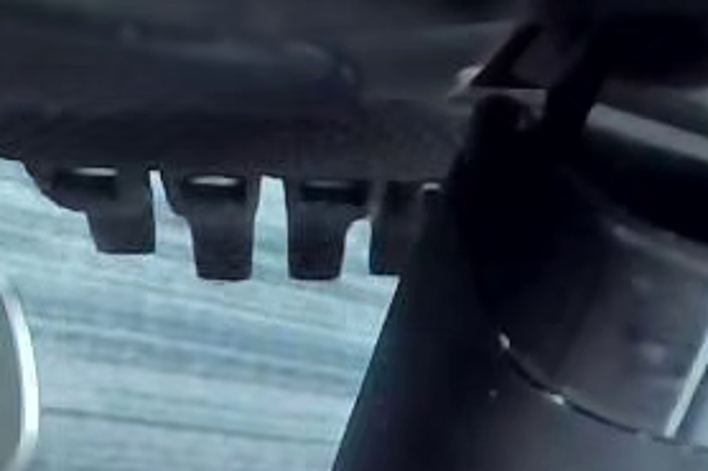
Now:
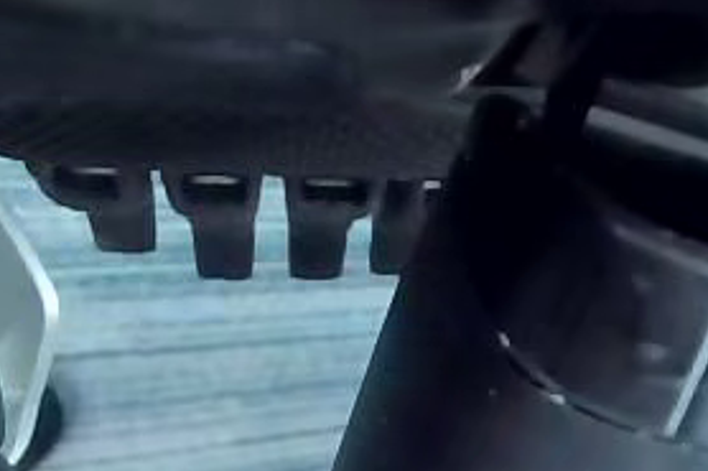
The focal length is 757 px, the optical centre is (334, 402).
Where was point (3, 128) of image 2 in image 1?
on the gripper
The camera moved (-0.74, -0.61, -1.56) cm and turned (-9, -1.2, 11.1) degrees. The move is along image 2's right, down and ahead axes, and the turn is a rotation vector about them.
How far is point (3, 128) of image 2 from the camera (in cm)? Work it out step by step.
In image 1: it moves with the camera, so can't triangulate
Estimated depth ≈ 7.0 cm
